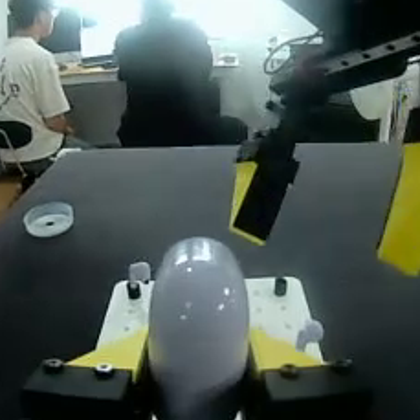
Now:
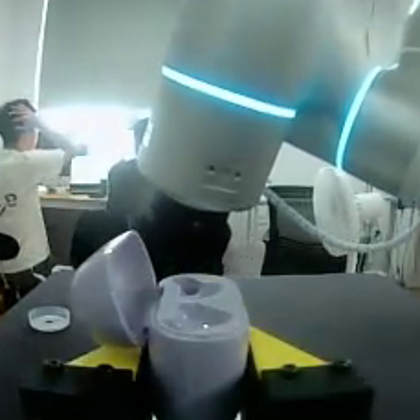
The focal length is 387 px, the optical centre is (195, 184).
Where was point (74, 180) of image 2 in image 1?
[85, 54]
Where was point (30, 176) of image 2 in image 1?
[35, 57]
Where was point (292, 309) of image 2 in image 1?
[335, 187]
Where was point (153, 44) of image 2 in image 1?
out of view
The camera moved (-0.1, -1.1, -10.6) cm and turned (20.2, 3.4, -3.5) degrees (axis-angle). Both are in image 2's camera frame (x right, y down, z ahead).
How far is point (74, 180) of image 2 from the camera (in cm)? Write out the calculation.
Same point in image 1: (85, 54)
Lens distortion: too large to triangulate
Depth: about 261.1 cm
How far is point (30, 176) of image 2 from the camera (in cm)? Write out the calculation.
Same point in image 1: (35, 57)
Lens distortion: too large to triangulate
Depth: about 167.1 cm
